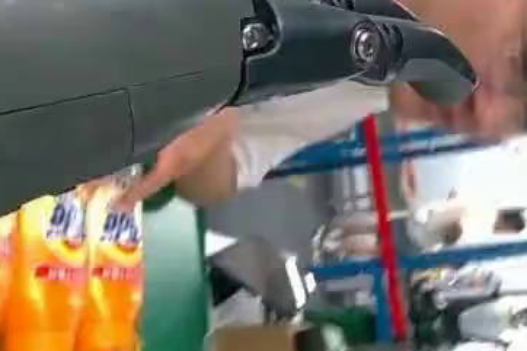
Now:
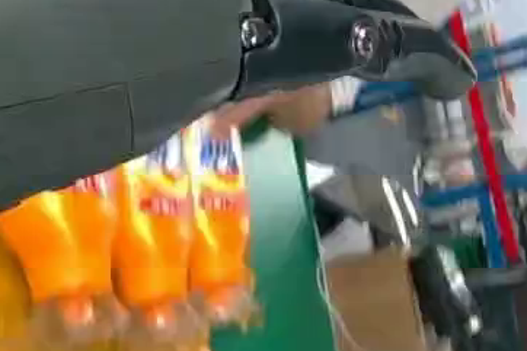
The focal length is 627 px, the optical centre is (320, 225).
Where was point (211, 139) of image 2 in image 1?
[117, 210]
